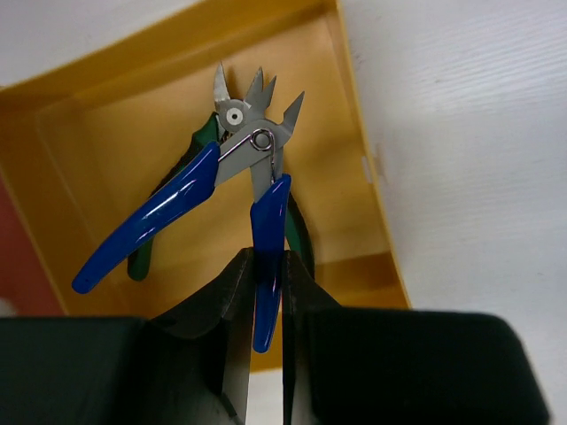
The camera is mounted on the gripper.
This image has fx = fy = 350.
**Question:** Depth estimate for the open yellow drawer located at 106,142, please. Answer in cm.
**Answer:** 22 centimeters from the camera.

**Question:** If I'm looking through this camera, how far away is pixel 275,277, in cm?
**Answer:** Roughly 14 centimeters from the viewpoint.

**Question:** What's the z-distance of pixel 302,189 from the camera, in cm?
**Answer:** Estimated at 21 centimeters.

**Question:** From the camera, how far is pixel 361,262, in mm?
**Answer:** Roughly 224 millimeters.

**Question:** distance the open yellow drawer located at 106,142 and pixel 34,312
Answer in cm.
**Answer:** approx 11 centimeters

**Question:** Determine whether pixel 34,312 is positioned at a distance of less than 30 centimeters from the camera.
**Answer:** yes

